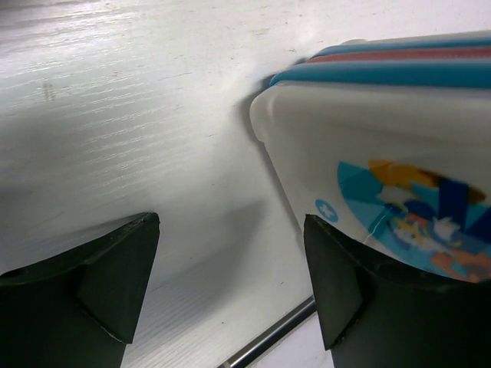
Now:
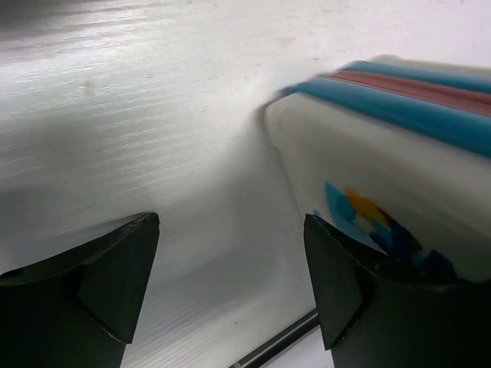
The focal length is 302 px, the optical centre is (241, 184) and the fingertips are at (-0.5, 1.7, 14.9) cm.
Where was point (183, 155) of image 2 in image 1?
[157, 156]
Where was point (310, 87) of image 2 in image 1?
[293, 73]
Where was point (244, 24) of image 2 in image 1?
[214, 16]
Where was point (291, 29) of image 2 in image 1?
[264, 20]
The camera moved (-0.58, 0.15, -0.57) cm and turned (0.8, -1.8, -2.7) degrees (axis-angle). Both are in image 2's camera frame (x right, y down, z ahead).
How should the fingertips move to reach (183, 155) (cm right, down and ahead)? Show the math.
In image 1: (157, 156)
Lens distortion: small, but the point shifts too little to triangulate reliably
Depth ≈ 15.0 cm
Right of the camera = (x - centre x) × depth / focal length = (183 - 241) × 15.0 / 302 = -2.9 cm
Down from the camera = (y - centre y) × depth / focal length = (155 - 184) × 15.0 / 302 = -1.4 cm
From the fingertips = (right, down, depth) - fingertips = (-2.9, -1.4, 15.0) - (-0.5, 1.7, 14.9) = (-2.4, -3.1, 0.1) cm
Between the fingers? no
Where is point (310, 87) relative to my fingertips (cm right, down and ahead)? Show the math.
In image 1: (293, 73)
Lens distortion: small
With the camera's turn undone = (293, 73) rotated by (-0.8, 1.8, 2.7) degrees = (308, 80)
Parallax in y = 80 - 87 = -7 px, too small to triangulate
Depth ≈ 16.3 cm
Right of the camera = (x - centre x) × depth / focal length = (310 - 241) × 16.3 / 302 = 3.7 cm
Down from the camera = (y - centre y) × depth / focal length = (87 - 184) × 16.3 / 302 = -5.2 cm
From the fingertips = (right, down, depth) - fingertips = (3.7, -5.2, 16.3) - (-0.5, 1.7, 14.9) = (4.2, -6.9, 1.4) cm
Between the fingers? no
